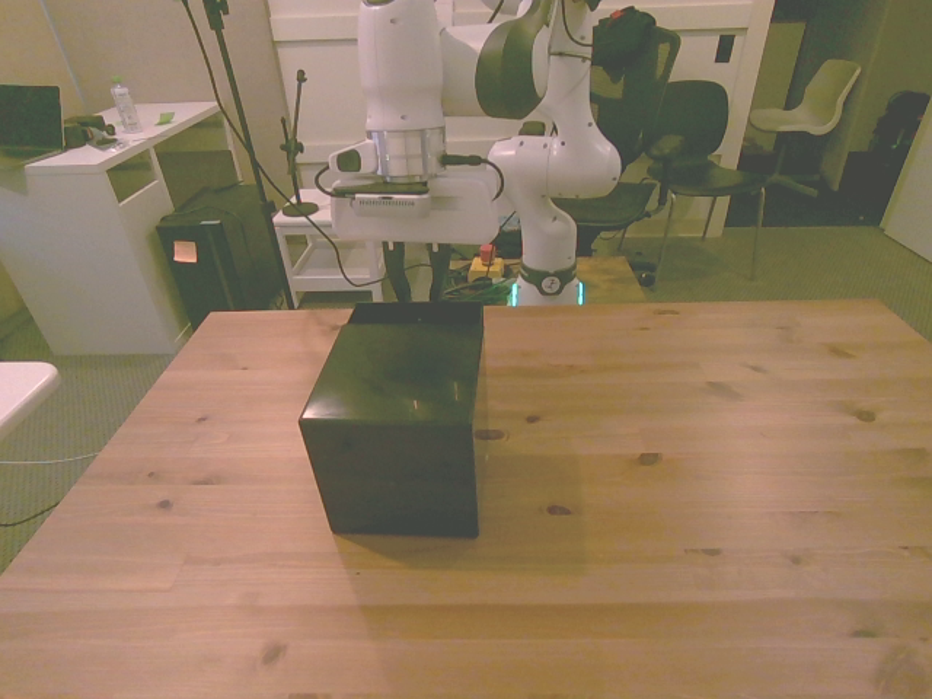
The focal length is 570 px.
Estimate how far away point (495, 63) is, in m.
0.59
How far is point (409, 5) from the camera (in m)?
0.54
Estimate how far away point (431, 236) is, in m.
0.65
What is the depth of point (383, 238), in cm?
67.2
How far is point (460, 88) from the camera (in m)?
0.62
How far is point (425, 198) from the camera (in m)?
0.64
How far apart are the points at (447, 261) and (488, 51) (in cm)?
22.7
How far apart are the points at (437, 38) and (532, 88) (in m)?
0.11
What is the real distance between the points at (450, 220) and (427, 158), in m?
0.07
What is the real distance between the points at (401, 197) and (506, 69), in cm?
17.4
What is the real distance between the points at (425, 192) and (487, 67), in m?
0.14
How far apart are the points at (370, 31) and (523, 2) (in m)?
0.20
